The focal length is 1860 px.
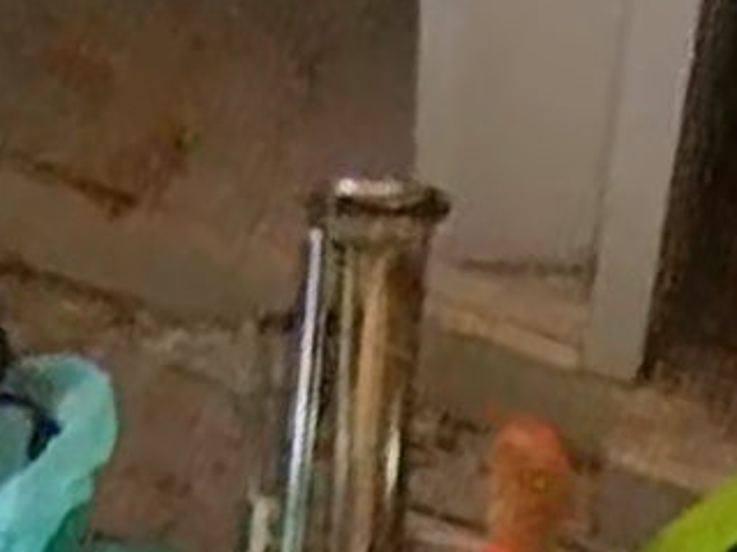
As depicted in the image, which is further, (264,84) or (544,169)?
(264,84)

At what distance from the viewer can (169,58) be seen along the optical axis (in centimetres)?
89.1

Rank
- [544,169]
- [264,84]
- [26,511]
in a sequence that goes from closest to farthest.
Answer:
[26,511], [544,169], [264,84]

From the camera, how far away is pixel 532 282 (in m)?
0.85

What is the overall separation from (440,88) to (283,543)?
216 millimetres

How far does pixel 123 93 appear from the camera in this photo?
90.0 cm

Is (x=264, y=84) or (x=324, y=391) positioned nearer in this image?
(x=324, y=391)

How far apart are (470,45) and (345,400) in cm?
16.3

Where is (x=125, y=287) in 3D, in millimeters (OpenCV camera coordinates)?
(-120, 5, 944)

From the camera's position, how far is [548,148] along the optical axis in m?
0.79

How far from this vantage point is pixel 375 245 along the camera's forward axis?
674mm

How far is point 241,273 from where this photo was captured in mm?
931

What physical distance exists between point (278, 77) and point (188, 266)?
108mm

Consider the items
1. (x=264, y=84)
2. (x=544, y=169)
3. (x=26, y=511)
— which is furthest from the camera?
(x=264, y=84)

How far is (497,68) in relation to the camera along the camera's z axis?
0.76 m

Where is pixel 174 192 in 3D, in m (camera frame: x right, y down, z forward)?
(-0.094, -0.041, 0.916)

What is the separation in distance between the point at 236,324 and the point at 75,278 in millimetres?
84

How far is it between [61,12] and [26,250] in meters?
0.13

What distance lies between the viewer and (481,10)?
73.1 centimetres

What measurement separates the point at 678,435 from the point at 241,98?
0.27 meters

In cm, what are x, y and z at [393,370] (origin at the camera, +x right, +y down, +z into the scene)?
(1.0, 3.5, 68.8)

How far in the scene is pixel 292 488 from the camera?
0.67 meters

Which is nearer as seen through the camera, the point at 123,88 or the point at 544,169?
the point at 544,169
